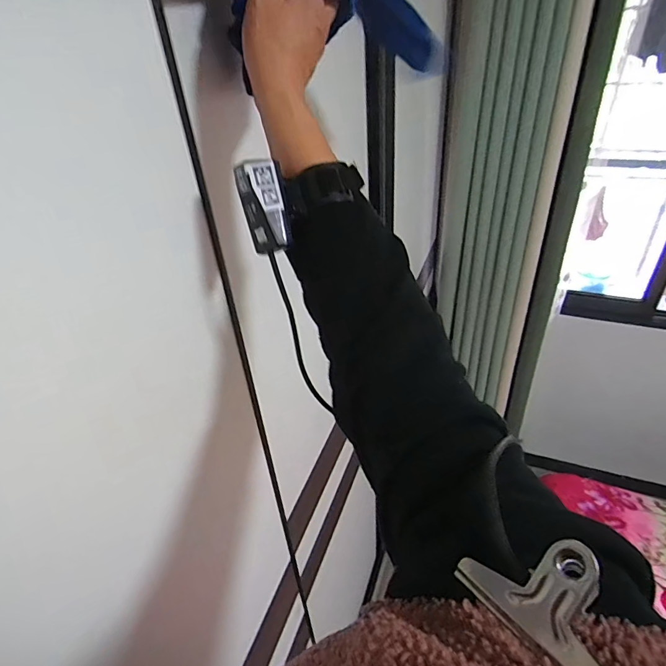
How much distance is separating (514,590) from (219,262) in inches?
13.63

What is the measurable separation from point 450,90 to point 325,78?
78.4cm

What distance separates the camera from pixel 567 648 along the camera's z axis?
0.164m

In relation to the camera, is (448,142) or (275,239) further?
(448,142)

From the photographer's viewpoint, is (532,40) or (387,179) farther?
(532,40)

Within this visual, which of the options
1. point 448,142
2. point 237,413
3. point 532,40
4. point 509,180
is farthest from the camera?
point 448,142

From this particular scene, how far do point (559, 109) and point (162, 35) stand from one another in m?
1.180

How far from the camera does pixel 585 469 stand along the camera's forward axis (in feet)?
7.580

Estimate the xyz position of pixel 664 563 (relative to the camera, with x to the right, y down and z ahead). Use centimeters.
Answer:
(105.6, 73.4, 140.0)

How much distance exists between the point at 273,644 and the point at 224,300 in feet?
2.111

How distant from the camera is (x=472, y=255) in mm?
1508

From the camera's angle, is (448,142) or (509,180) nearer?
(509,180)

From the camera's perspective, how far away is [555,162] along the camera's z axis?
48.99 inches

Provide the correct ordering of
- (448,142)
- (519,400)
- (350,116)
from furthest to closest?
(519,400)
(448,142)
(350,116)

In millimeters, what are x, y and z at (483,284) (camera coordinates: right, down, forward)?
(534, -173, 1559)

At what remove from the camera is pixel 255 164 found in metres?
0.337

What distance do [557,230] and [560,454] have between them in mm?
1561

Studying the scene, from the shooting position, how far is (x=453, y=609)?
190 millimetres

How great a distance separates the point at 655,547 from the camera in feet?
4.680

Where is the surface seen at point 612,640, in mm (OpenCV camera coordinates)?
(104, 114, 163)

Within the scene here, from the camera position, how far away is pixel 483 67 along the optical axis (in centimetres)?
119.4

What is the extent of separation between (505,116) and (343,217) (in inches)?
43.27

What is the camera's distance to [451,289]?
1.622 m
